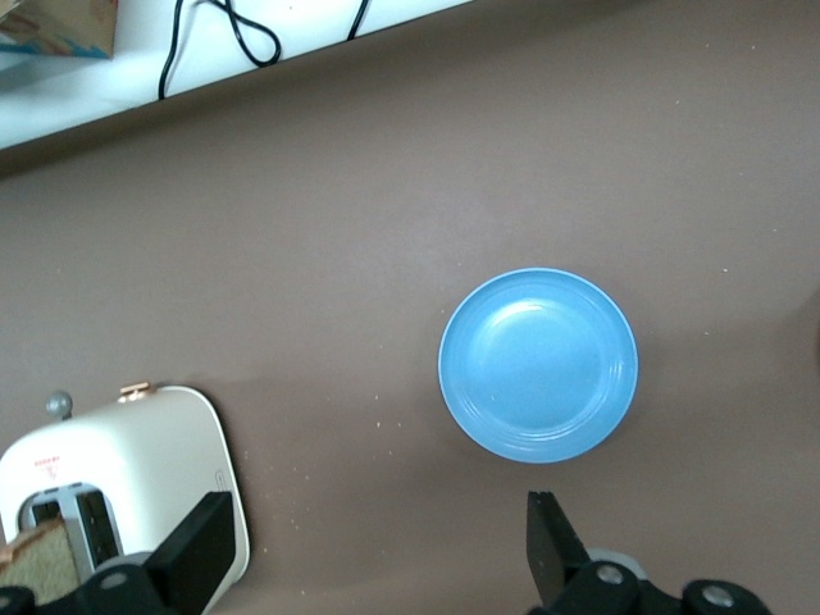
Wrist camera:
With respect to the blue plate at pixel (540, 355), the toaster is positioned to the left in the frame.
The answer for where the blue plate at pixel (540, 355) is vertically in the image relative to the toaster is up.
